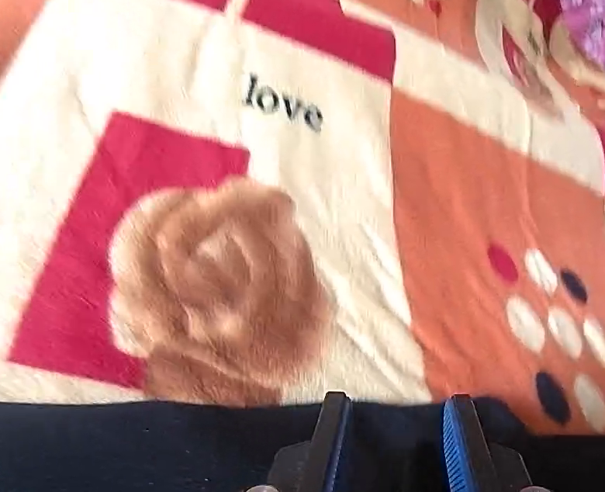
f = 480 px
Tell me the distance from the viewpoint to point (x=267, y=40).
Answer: 12.4 inches
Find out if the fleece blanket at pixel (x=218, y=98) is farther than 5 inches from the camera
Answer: yes
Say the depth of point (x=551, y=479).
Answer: 6.0 inches
